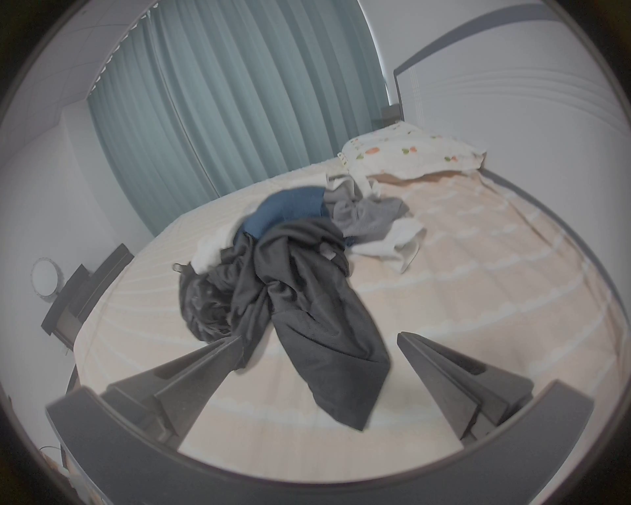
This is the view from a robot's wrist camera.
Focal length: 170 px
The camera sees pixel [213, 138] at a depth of 121.2 centimeters.
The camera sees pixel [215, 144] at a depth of 125.0 centimeters.
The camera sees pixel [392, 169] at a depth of 42.0 centimeters.
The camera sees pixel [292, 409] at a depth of 13.7 centimeters.
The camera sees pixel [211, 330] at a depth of 22.0 centimeters.
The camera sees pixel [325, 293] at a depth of 20.5 centimeters.
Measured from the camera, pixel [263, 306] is 23.1 centimeters away.
